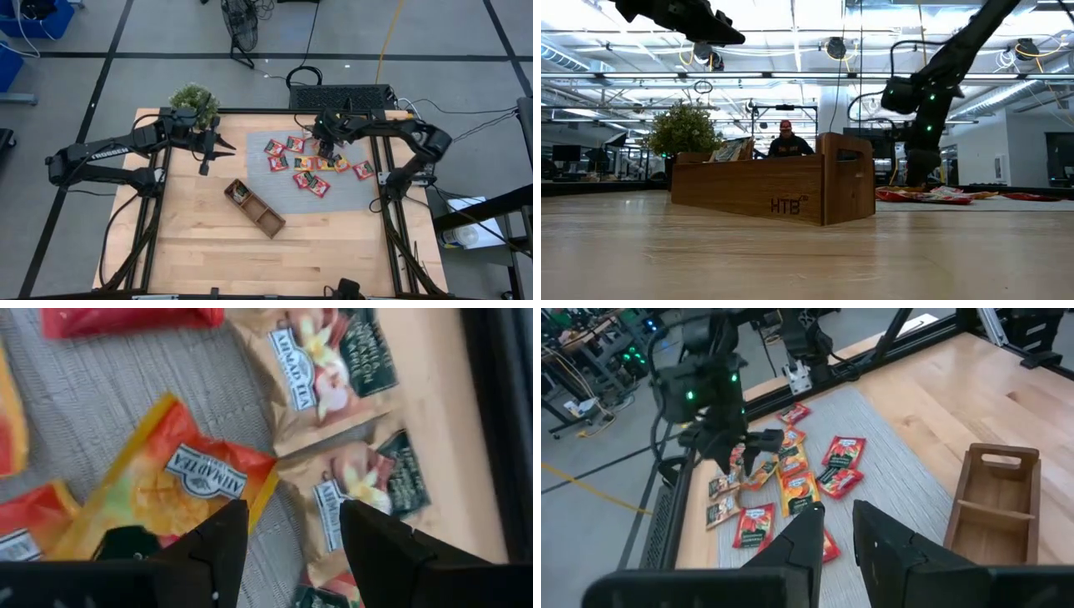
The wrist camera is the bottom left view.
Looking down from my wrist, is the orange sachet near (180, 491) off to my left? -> yes
